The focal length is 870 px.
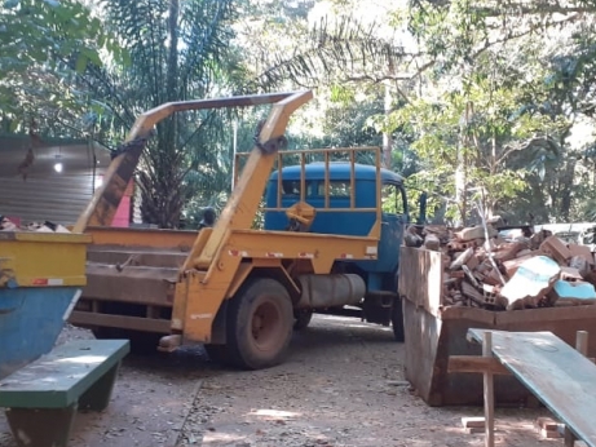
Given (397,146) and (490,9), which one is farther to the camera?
(397,146)

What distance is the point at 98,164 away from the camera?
16.9 metres

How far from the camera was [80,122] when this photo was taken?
13.9 m

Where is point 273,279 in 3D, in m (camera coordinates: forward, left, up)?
(9.72, 0.27, -0.63)

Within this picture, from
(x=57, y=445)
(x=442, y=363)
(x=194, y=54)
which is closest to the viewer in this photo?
(x=57, y=445)

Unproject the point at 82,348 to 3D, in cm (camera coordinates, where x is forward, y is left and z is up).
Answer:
(706, 174, -101)

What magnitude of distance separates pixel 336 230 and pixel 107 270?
3.40 m

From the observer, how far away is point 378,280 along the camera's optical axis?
11789 mm

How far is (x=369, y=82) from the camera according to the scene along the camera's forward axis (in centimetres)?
1709

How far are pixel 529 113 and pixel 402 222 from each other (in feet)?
7.94

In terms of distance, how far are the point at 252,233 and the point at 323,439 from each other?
290 centimetres

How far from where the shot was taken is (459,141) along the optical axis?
20.7 metres

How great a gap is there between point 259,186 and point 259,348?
1795 mm

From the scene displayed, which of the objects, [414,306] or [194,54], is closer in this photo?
[414,306]

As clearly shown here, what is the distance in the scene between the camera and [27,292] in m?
7.20

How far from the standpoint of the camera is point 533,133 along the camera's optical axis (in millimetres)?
16765

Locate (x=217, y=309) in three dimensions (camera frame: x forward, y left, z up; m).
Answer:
(8.80, 0.81, -0.87)

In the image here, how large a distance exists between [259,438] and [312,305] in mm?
3832

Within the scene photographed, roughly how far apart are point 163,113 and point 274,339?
125 inches

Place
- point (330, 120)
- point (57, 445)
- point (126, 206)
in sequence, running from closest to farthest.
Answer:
point (57, 445), point (126, 206), point (330, 120)

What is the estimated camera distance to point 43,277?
24.1ft

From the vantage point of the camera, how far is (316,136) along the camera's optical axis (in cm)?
2990

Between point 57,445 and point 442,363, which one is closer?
point 57,445
